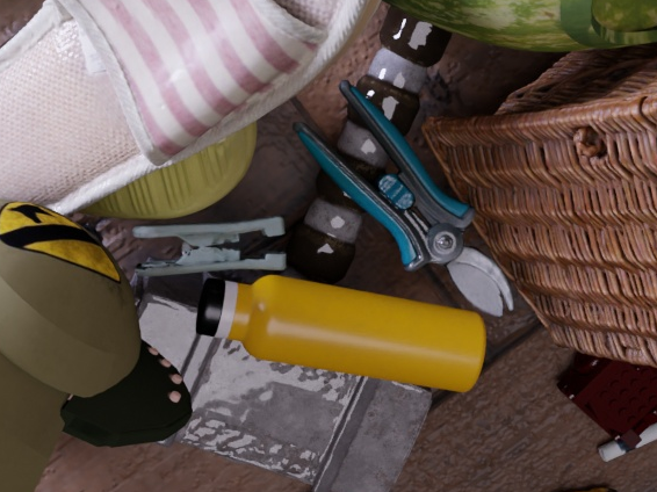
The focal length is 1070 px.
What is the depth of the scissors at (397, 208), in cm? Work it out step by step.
Edges: (342, 82), (511, 309)
Physical size across the view ≈ 14.7 cm
Size in the image = √((511 - 342)² + (309 - 82)²) = 283 px
Depth = focal length · physical size / size in the image = 1070 · 14.7 / 283 = 55.6 cm
